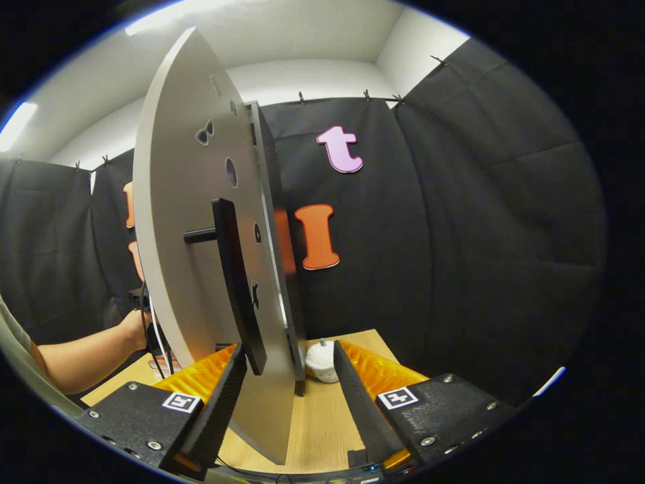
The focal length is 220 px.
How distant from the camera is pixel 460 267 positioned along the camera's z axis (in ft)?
2.814

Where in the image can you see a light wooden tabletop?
[324, 417]

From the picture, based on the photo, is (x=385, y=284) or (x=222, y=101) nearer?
(x=222, y=101)

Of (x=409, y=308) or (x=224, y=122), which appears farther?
(x=409, y=308)

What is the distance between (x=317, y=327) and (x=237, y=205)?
83.7 centimetres

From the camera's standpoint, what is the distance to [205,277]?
0.145 metres

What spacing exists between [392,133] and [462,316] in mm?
1086

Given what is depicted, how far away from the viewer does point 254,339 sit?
0.134 m

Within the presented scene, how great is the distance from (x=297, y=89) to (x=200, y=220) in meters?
1.253

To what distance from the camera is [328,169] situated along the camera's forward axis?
2.967 ft

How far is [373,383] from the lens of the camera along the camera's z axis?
8.4cm

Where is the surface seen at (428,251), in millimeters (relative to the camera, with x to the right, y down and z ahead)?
(534, 50, 976)

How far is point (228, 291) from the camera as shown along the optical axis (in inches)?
4.57

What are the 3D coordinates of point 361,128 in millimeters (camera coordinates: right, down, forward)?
(219, -644, 932)

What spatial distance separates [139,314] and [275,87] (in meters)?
1.356

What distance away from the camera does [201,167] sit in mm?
161

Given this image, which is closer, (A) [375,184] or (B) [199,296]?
(B) [199,296]

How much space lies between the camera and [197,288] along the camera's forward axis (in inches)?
5.02
